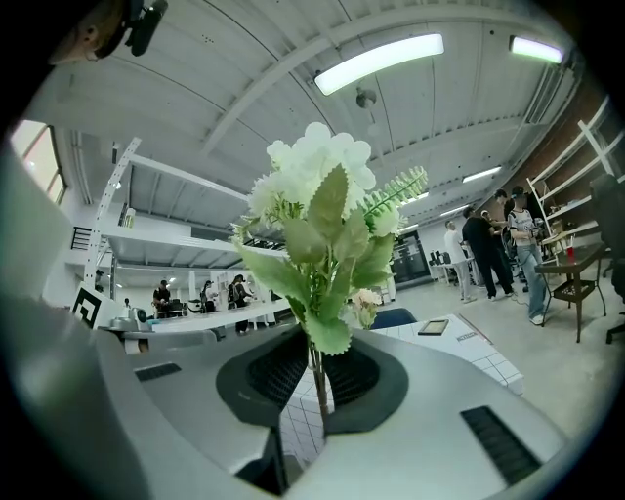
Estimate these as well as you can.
Between pixel (375, 171) and pixel (203, 208), what's closest to the camera? Reply in plain English.
Pixel (203, 208), it seems.
Of pixel (249, 188) and pixel (224, 189), which lies nearer to the camera? Reply in plain English.
Pixel (224, 189) is nearer.
distance from pixel (203, 208) to pixel (405, 130)? Reply in plain English.
Roughly 109 inches.
I want to know how far pixel (405, 130) is from the camera. Reply in plain English.
Somewhere near 64 inches.
How far is it from pixel (249, 188) over to pixel (193, 209)? Reply in plain English.
Estimated: 60 inches.
From this vantage point, how far off is pixel (223, 197)? Reply in plain English.
Looks like 39 inches.
Please determine how far apart pixel (223, 197) and pixel (224, 189) are. Reply in plain English.
The distance is about 3 inches.
So is pixel (193, 209) further from the camera than 20 inches, would you say? Yes or no?
Yes.
